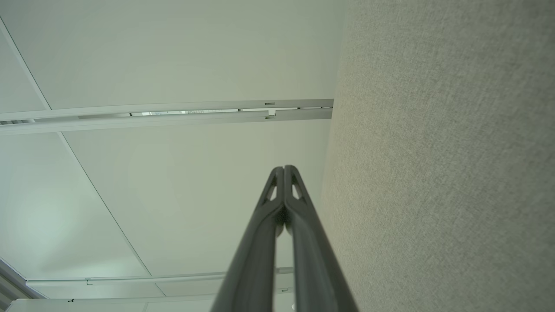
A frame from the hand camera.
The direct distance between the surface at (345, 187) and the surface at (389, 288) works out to 0.15 meters.
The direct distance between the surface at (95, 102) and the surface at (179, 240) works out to 0.74 meters.
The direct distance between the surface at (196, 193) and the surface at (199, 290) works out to 0.82 meters.
